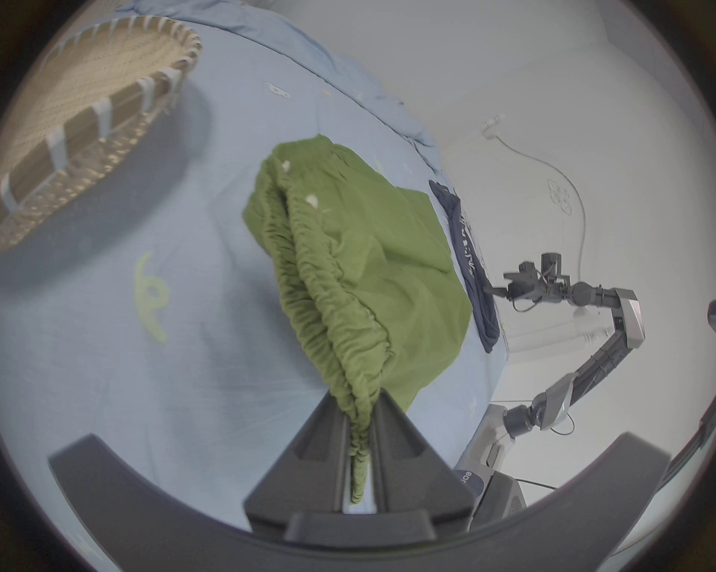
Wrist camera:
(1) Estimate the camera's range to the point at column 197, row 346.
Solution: 9.0 centimetres
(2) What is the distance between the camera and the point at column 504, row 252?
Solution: 85.5 centimetres
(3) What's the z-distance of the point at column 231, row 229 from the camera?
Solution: 12.4 centimetres
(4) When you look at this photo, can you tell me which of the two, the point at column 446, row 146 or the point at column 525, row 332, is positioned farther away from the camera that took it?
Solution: the point at column 446, row 146
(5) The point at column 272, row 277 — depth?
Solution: 13.8 centimetres
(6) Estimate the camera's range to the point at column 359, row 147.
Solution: 32.7 centimetres
